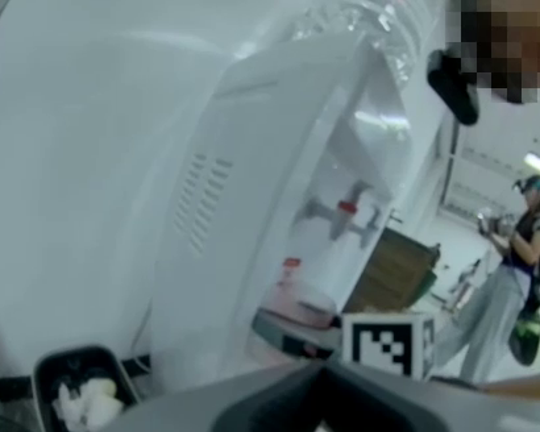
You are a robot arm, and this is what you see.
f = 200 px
Input: Let me know the depth of pixel 208,282. Answer in a sentence.
Output: From the viewpoint of this photo, pixel 208,282 is 0.231 m away.
Input: What's the camera's distance to the white dispenser at 257,190? Answer in a sentence.
Output: The distance between the lens and the white dispenser at 257,190 is 0.194 m.
Input: How far apart, point to point, are pixel 174,137 and pixel 261,142? Answer in a sentence.
Output: A straight line from pixel 174,137 to pixel 261,142 would be 0.275 m long.
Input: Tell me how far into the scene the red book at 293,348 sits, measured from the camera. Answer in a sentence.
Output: I can't tell, because I don't see any red book.
